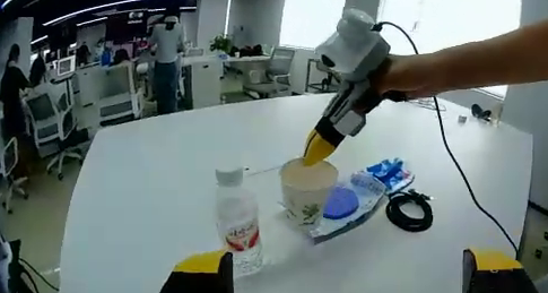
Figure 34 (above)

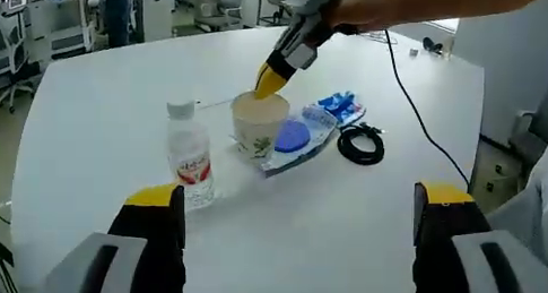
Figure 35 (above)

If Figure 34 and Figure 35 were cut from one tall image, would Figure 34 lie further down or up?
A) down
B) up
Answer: B) up
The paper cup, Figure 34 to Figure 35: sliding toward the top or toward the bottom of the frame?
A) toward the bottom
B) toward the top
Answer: B) toward the top
